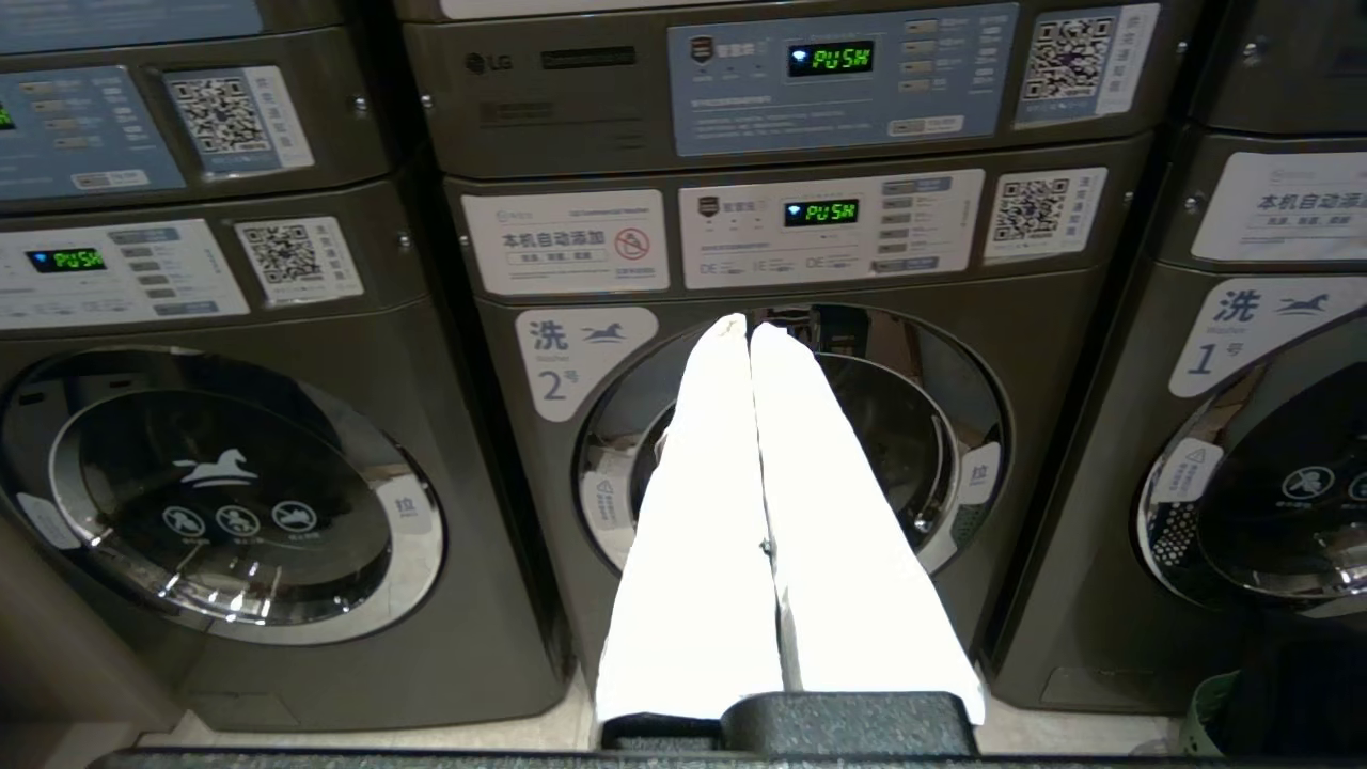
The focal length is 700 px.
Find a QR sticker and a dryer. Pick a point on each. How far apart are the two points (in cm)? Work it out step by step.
QR sticker: pixel (1065, 67), depth ≈ 58.9 cm
Dryer: pixel (258, 492), depth ≈ 90.7 cm
Difference in the image plane ≈ 96.9 cm
Depth difference = 90.7 − 58.9 = 31.8 cm
Straight-line distance = √(difference in the image plane² + depth difference²) = √(96.9² + 31.8²) = 102.0 cm
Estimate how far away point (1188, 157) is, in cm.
65.9
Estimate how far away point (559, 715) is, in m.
1.28
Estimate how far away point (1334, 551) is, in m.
0.93
